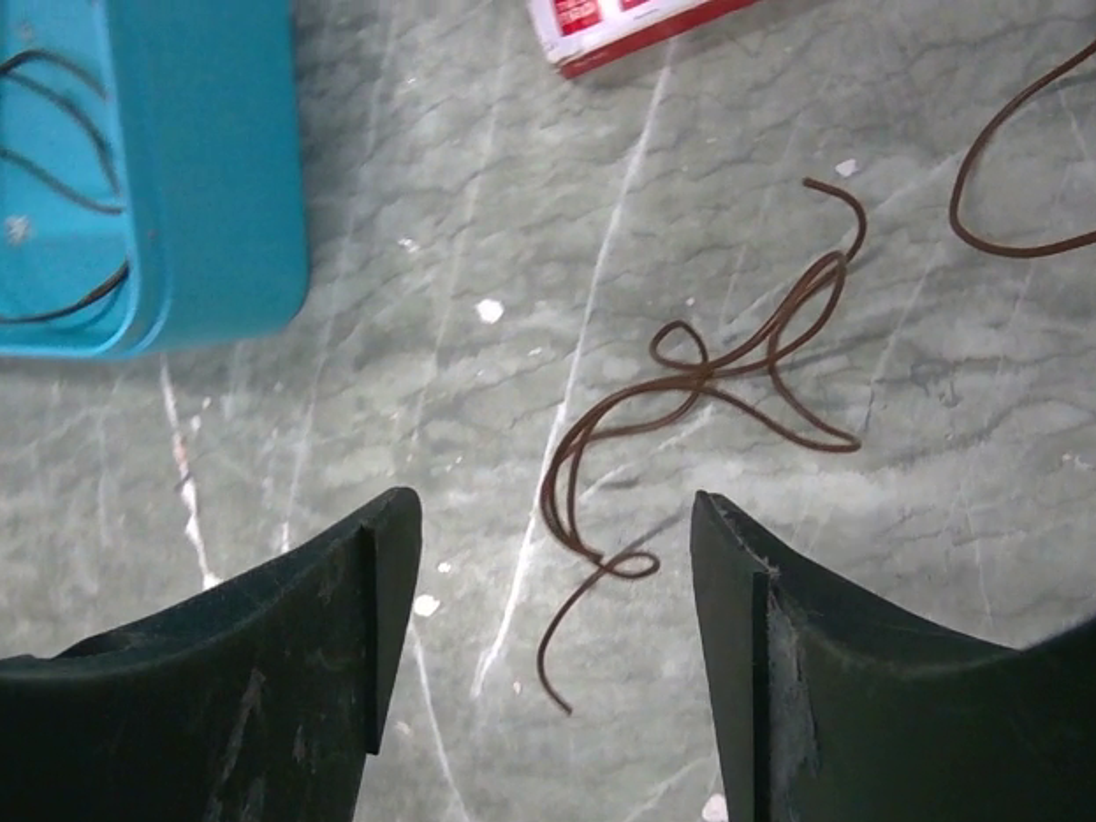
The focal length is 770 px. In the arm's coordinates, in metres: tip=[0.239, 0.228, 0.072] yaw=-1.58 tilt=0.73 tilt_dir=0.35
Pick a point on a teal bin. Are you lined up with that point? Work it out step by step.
Teal bin: pixel (168, 148)
Spot straight below the gripper: (632, 445)
Gap right in the picture ~ -0.097 m
Gap up in the picture ~ 0.074 m
Picture right, in the arm's axes = (cos(yaw), sin(yaw)) = (cos(-1.58), sin(-1.58)) = (-0.009, -1.000)
Picture up, in the arm's axes = (-sin(yaw), cos(yaw)) = (1.000, -0.009)
Move = gap right * picture right + gap up * picture up = -0.097 * (-0.009, -1.000) + 0.074 * (1.000, -0.009) = (0.075, 0.096) m
Target = tip + move = (0.239, 0.228) + (0.075, 0.096) = (0.314, 0.324) m
Length of the move = sqrt(0.075**2 + 0.096**2) = 0.122 m
Lined up (within 0.02 m)? 0.122 >= 0.02, so no
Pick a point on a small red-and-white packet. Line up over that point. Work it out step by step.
Small red-and-white packet: pixel (577, 43)
Spot straight below the gripper: (632, 445)
Gap right in the picture ~ -0.010 m
Gap up in the picture ~ 0.099 m
Picture right, in the arm's axes = (cos(yaw), sin(yaw)) = (cos(-1.58), sin(-1.58)) = (-0.009, -1.000)
Picture up, in the arm's axes = (-sin(yaw), cos(yaw)) = (1.000, -0.009)
Move = gap right * picture right + gap up * picture up = -0.010 * (-0.009, -1.000) + 0.099 * (1.000, -0.009) = (0.099, 0.009) m
Target = tip + move = (0.239, 0.228) + (0.099, 0.009) = (0.338, 0.237) m
Length of the move = sqrt(0.099**2 + 0.009**2) = 0.099 m
Lined up before moving (within 0.02 m)? 0.099 >= 0.02, so no
